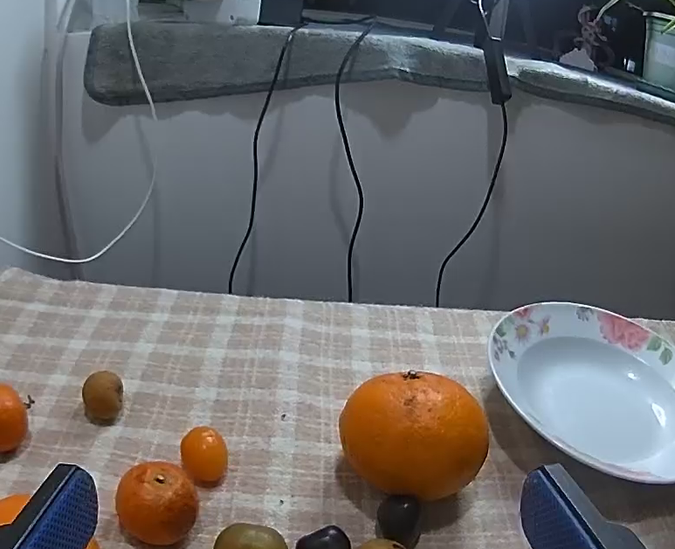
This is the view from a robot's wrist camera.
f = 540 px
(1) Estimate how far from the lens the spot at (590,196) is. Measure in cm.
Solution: 57 centimeters.
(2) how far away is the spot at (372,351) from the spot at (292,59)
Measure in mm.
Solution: 295 millimeters.
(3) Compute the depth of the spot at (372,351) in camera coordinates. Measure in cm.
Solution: 36 centimeters.
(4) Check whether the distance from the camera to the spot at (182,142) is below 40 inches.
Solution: Yes.
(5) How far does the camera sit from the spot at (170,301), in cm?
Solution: 39 centimeters.
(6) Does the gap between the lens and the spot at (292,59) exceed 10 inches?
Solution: Yes.
